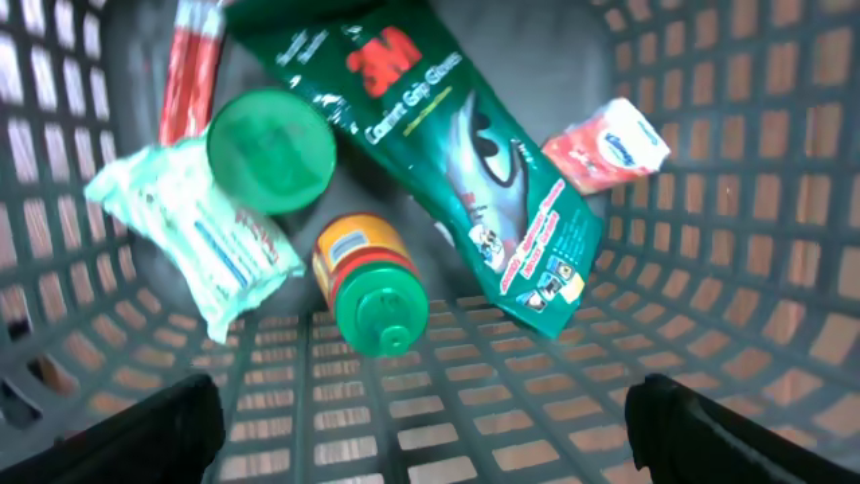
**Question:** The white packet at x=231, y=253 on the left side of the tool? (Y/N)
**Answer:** Y.

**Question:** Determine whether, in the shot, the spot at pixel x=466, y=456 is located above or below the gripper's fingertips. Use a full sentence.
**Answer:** The spot at pixel x=466, y=456 appears below the gripper's fingertips in the shot.

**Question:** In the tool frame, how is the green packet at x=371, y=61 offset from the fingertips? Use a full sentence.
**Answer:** In gripper coordinates, the offset from the fingertips to the green packet at x=371, y=61 is 4 cm left, 5 cm up and 22 cm forward.

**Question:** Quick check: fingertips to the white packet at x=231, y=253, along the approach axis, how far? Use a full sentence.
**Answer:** Measured along the approach axis, the fingertips are short of the white packet at x=231, y=253 by 17 cm.

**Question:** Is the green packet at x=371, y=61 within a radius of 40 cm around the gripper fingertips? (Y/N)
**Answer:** Y.

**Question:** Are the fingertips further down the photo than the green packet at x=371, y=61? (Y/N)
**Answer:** Y.

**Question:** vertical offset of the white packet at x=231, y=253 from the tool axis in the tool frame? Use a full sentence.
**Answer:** In the gripper's frame, the vertical correction needed to align with the white packet at x=231, y=253 is 5 cm down.

